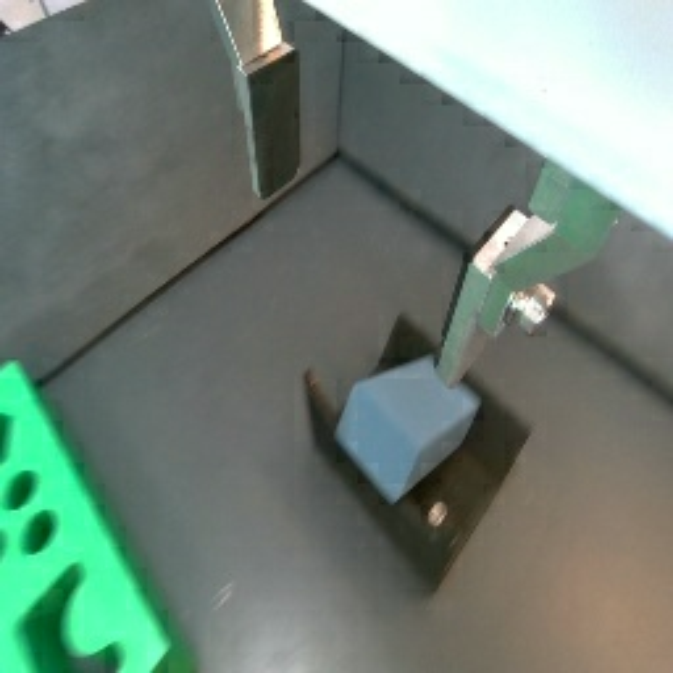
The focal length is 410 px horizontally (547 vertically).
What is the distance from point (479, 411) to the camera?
0.30 meters

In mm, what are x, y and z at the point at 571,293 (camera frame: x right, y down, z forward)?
(218, -31, 366)

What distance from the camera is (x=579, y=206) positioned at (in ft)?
0.29

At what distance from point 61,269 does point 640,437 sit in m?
0.51

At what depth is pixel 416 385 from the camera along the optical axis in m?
0.28

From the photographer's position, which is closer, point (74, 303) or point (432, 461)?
point (432, 461)

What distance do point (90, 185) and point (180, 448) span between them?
0.21 m

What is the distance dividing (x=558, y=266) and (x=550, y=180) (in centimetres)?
1.5

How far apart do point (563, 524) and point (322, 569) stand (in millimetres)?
173

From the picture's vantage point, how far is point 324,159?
0.50 m

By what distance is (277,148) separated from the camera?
152 millimetres

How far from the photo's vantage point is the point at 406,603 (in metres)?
0.27

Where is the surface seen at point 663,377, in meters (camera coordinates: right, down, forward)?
(0.271, 0.023, 0.330)

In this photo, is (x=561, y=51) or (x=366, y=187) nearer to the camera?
(x=561, y=51)

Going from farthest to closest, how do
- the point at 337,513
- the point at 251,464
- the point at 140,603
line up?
the point at 251,464, the point at 337,513, the point at 140,603

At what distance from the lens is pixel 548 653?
253 mm

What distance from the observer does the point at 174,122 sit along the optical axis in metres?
0.42

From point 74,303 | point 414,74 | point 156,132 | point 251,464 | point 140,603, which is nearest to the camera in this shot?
point 140,603

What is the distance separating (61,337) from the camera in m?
0.38

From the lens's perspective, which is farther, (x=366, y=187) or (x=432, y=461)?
(x=366, y=187)

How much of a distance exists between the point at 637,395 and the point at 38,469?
45.8 centimetres

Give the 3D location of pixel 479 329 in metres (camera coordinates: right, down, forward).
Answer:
(0.044, -0.002, 0.120)

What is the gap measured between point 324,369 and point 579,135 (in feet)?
1.02
